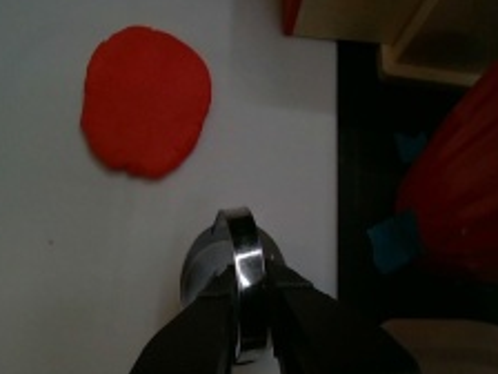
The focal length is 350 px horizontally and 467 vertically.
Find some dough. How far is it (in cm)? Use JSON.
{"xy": [145, 99], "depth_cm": 22.3}
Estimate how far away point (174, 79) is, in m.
0.227
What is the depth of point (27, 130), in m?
0.223
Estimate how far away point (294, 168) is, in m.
0.237
